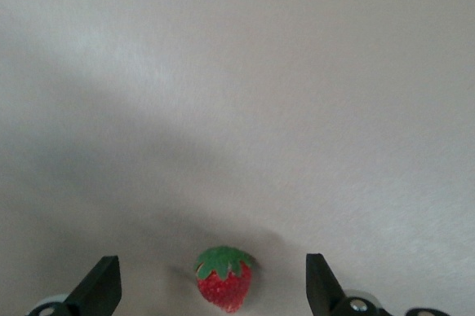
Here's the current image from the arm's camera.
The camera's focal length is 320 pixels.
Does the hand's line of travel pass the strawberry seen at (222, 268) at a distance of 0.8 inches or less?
Yes
